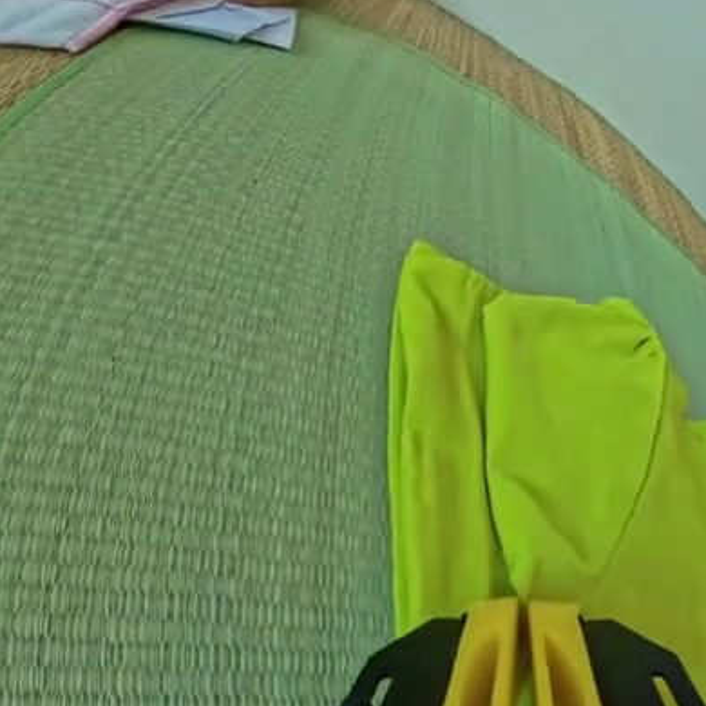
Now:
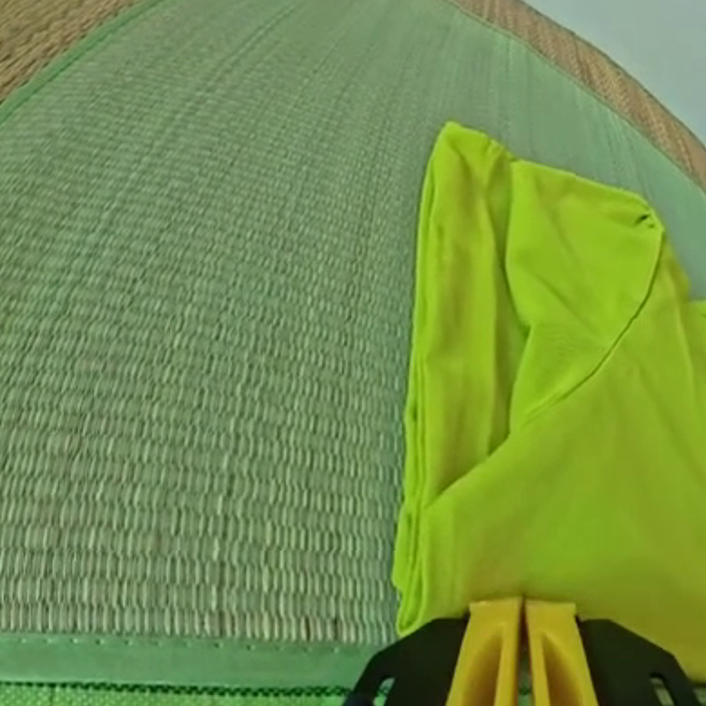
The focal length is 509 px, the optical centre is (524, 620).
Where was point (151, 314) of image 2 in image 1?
[65, 674]
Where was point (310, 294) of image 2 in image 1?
[261, 587]
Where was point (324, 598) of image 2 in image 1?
out of view
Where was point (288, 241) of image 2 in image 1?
[223, 498]
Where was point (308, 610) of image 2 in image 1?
out of view
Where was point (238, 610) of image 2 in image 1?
out of view
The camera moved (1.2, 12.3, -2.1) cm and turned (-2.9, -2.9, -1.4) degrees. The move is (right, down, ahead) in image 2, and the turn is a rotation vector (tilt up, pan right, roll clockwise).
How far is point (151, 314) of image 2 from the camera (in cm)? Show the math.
Match in image 1: (65, 674)
Lens distortion: too large to triangulate
Depth ≈ 14.1 cm
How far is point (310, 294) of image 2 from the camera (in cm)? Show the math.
Match in image 1: (261, 587)
Lens distortion: too large to triangulate
Depth ≈ 18.8 cm
